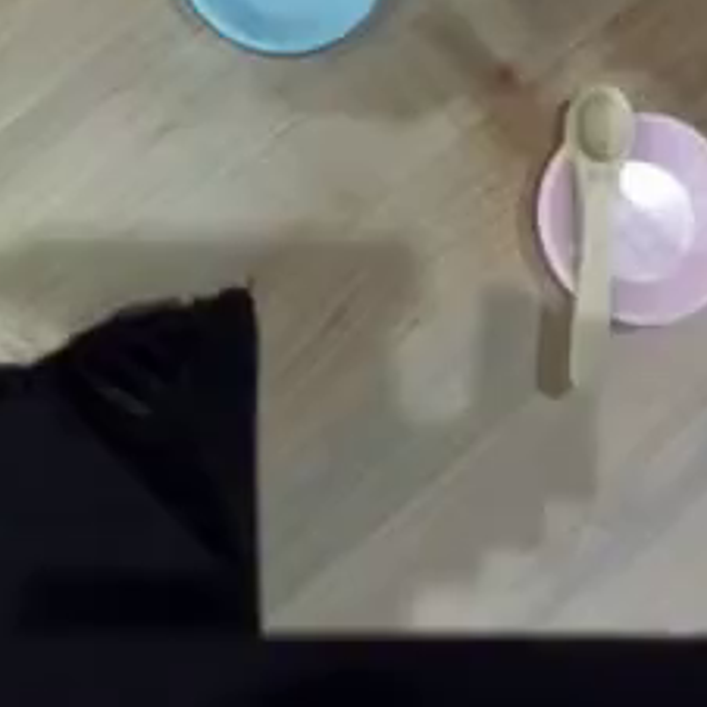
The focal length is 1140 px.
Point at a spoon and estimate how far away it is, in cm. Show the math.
Location: (599, 126)
Edge pixels: (599, 89), (599, 358)
Apparent size = 358 - 89 = 269 px
True size: about 10.0 cm
Depth = focal length * true size / apparent size = 1140 * 10.0 / 269 = 42.4 cm
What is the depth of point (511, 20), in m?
0.44
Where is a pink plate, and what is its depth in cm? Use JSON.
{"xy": [683, 214], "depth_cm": 42.9}
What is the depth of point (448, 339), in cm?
42.1
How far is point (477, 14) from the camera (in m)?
0.44
